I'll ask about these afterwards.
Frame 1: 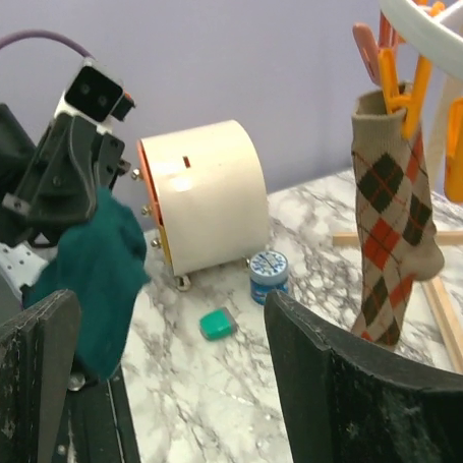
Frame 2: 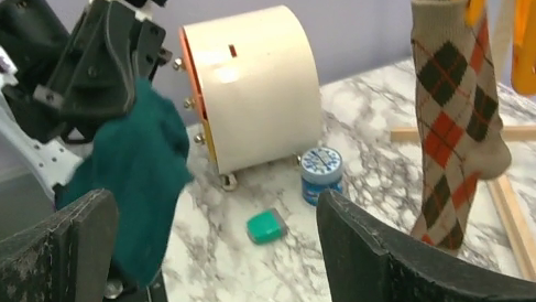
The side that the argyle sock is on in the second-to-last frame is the right.
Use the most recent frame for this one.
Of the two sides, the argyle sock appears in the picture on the right.
